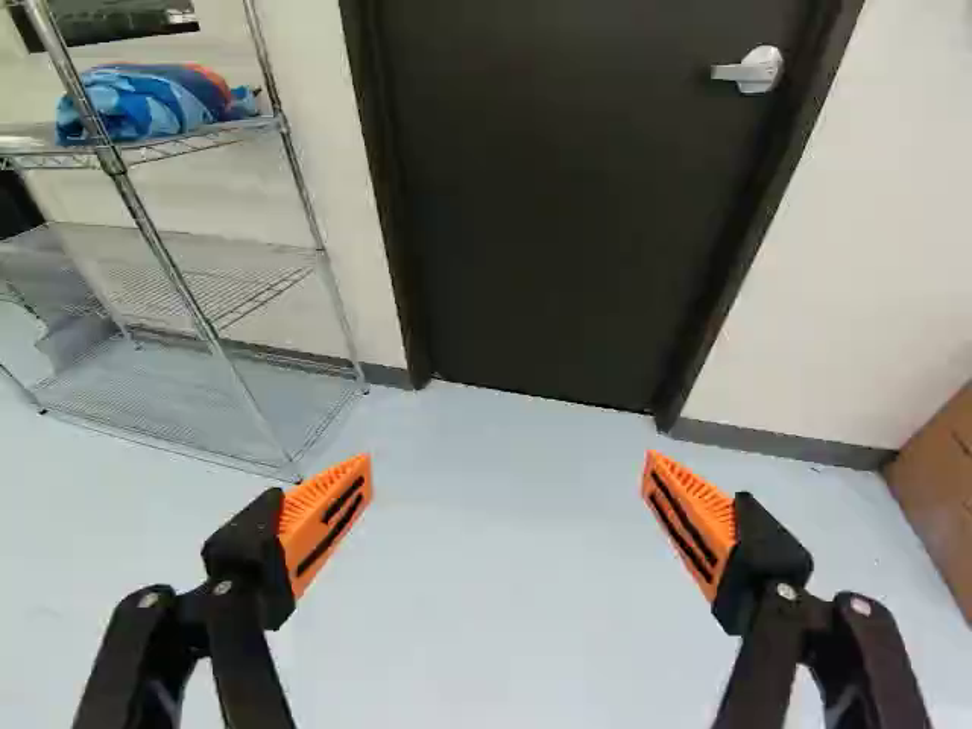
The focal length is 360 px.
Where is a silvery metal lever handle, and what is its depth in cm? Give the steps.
Pixel: (757, 75)
Edge pixels: (743, 58), (758, 92)
Size in the image = sqrt((758 - 743)^2 + (92 - 58)^2) = 37 px
Real size: about 7.2 cm
Depth = focal length * real size / size in the image = 360 * 7.2 / 37 = 70.1 cm
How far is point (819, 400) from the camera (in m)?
1.07
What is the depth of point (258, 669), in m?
0.09
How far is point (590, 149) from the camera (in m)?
0.86
